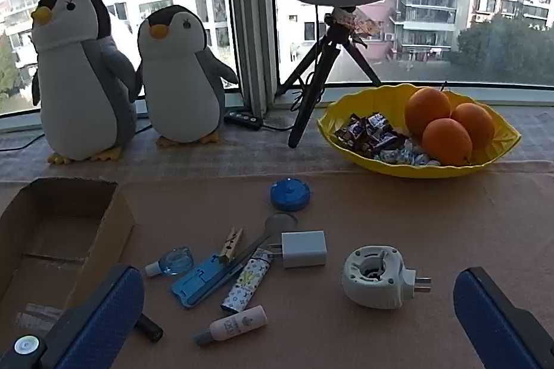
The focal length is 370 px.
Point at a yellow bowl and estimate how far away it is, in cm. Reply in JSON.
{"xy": [386, 100], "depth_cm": 58.7}
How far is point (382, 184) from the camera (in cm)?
48.5
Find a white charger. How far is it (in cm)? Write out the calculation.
Position in the image: (303, 248)
Endpoints: (281, 250), (326, 247)
Size in pixels = √((326 − 281)² + (250 − 247)²) = 45 px
Real size ≈ 4.7 cm
Distance = focal length × real size ÷ size in pixels = 370 × 4.7 ÷ 45 = 38.6 cm
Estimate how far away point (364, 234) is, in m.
0.42
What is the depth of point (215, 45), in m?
0.60
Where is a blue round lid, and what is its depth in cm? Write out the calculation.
Position in the image: (290, 194)
Endpoints: (270, 194), (310, 194)
Size in pixels = 310 − 270 = 40 px
Real size ≈ 5.0 cm
Distance = focal length × real size ÷ size in pixels = 370 × 5.0 ÷ 40 = 46.2 cm
